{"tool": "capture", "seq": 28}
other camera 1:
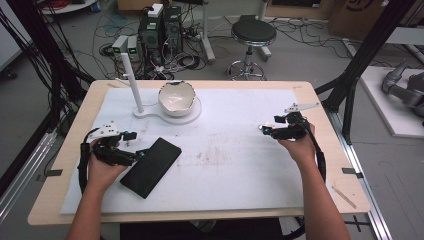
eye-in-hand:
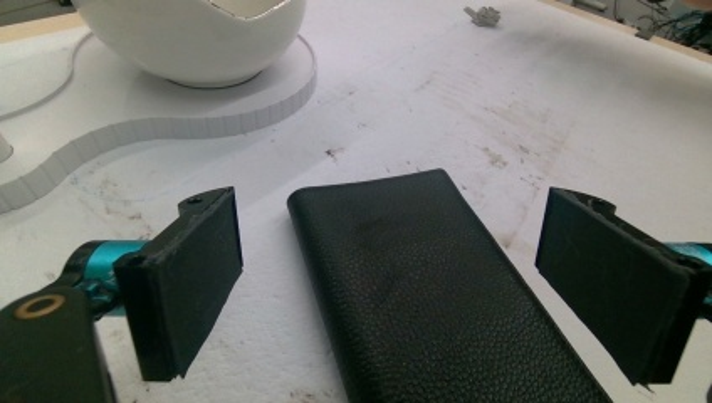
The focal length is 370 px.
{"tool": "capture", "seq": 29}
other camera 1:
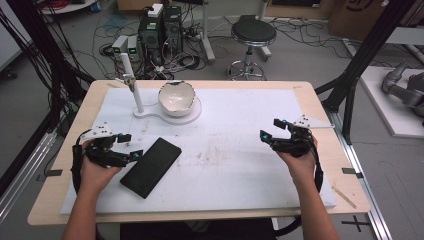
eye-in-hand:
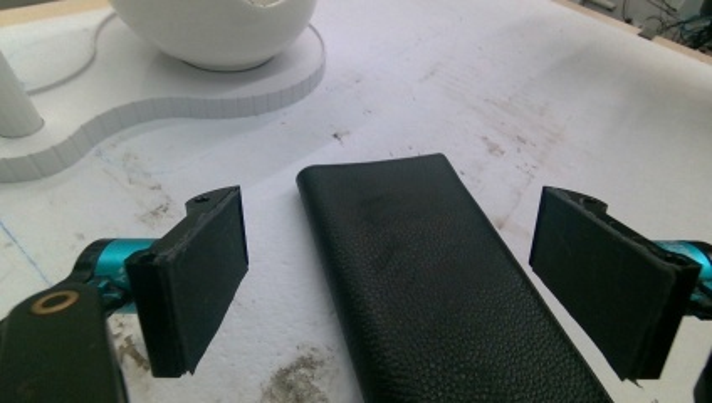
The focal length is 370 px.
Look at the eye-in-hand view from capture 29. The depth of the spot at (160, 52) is 0.261 m.
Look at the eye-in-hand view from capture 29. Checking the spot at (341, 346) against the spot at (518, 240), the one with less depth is the spot at (341, 346).
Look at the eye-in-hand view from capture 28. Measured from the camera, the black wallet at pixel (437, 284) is 0.161 m away.
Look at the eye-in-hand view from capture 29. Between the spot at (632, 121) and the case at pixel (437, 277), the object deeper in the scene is the spot at (632, 121).
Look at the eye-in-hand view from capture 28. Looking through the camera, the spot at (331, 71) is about 0.310 m away.
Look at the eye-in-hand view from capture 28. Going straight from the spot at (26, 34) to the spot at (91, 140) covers 0.206 m.
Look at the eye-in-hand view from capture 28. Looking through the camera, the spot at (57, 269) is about 0.160 m away.
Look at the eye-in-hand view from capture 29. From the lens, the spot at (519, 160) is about 0.268 m away.
